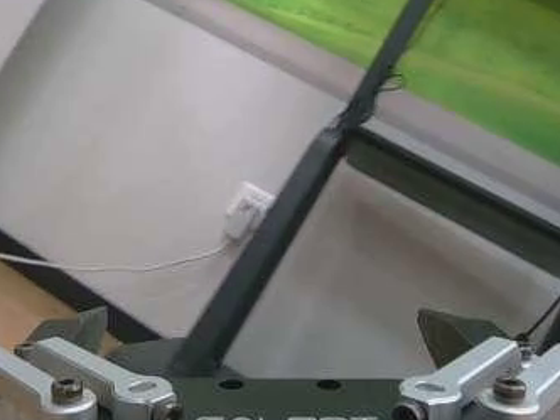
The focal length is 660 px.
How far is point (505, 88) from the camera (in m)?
1.371
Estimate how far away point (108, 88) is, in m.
1.521
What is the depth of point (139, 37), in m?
1.531
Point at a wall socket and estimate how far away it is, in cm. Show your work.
Position in the image: (248, 208)
Opposite edges: (230, 238), (259, 189)
Apparent span = √((259 - 230)² + (238 - 189)²) = 57 px
True span ≈ 12.5 cm
Distance from the camera = focal length × true span / apparent span = 660 × 12.5 / 57 = 144.7 cm
